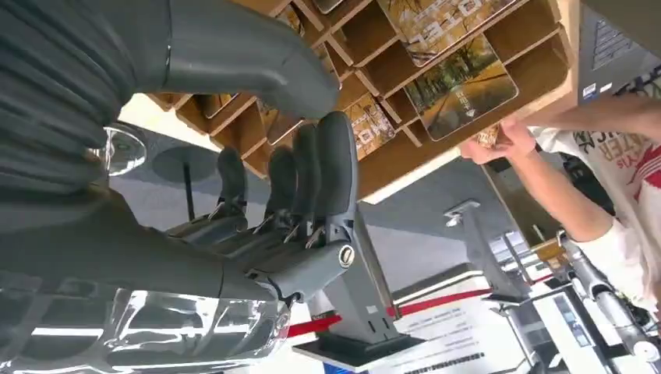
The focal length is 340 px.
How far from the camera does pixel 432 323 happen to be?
18.086 ft

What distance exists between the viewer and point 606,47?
397 millimetres

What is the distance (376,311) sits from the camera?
1.31 meters

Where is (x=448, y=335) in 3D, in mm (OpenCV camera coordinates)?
(1881, 2335, 5370)

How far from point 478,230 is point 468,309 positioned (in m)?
2.65

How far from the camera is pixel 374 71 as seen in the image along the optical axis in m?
0.21

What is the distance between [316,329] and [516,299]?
2351mm

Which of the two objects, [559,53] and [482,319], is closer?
[559,53]

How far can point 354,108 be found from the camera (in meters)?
0.23

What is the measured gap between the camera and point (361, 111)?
0.734 ft

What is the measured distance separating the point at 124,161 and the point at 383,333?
1.27 meters

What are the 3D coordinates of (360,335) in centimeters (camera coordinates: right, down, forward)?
(10.6, 52.5, 121.1)

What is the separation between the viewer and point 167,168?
5.001 feet

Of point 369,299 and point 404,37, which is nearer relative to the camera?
point 404,37

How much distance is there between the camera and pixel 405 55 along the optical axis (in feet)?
0.68

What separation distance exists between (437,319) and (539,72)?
19.559 feet

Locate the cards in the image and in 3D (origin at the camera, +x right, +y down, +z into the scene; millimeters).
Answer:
(461, 86), at (79, -62, 203)

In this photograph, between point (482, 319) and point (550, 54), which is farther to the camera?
point (482, 319)
